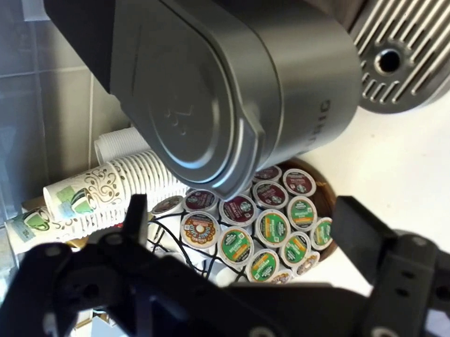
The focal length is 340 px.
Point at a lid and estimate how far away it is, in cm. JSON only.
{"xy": [299, 183], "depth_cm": 51.1}
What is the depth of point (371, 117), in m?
0.451
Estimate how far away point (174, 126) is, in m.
0.243
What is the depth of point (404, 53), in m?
0.372
